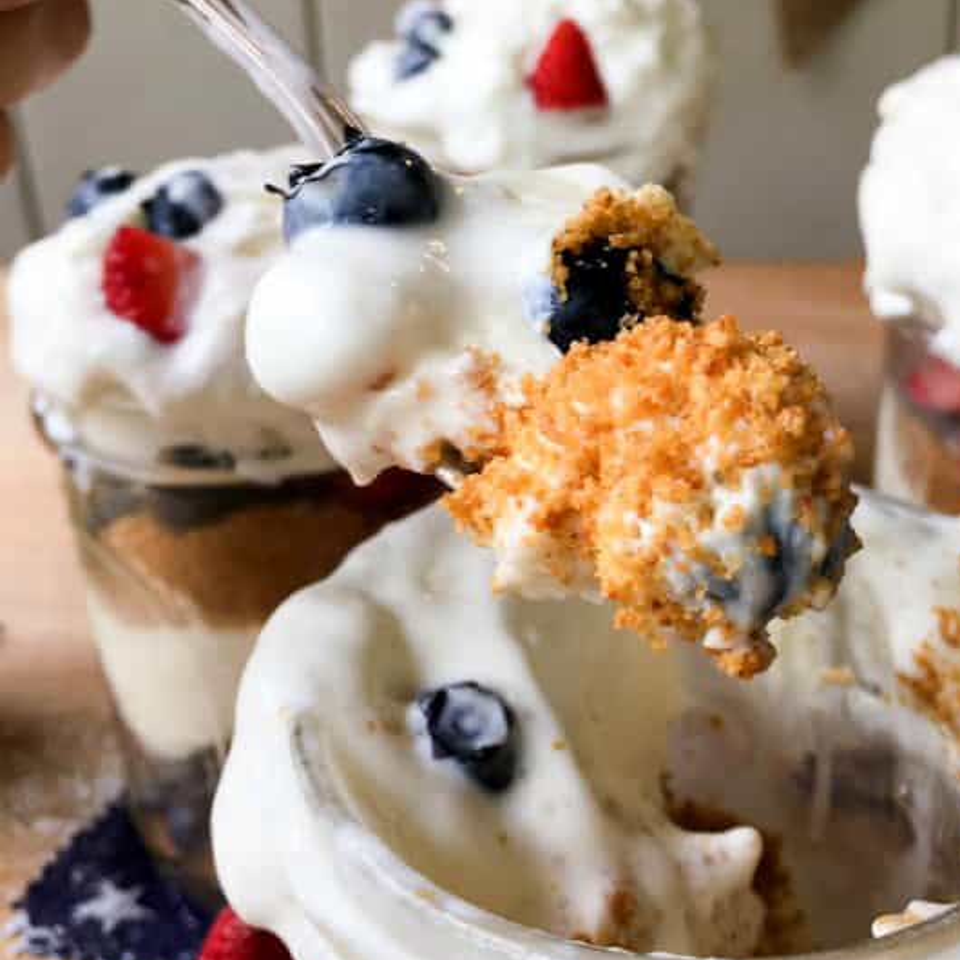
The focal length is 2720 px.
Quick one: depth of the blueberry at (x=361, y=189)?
Measured from the camera, the blueberry at (x=361, y=189) is 289 mm away.
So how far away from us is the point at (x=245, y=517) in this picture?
The point at (x=245, y=517) appears at a camera distance of 394 mm.
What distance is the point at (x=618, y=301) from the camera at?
The estimated depth of the point at (x=618, y=301) from the camera is 284 mm.
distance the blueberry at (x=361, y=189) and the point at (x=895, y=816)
The distance separating the blueberry at (x=361, y=189) and the point at (x=895, y=816) is roughly 111 mm.
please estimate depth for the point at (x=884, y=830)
The point at (x=884, y=830) lies at roughly 344 mm from the camera.
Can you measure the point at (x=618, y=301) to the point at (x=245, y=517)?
The straight-line distance between the point at (x=618, y=301) and the point at (x=245, y=517) is 125 mm.
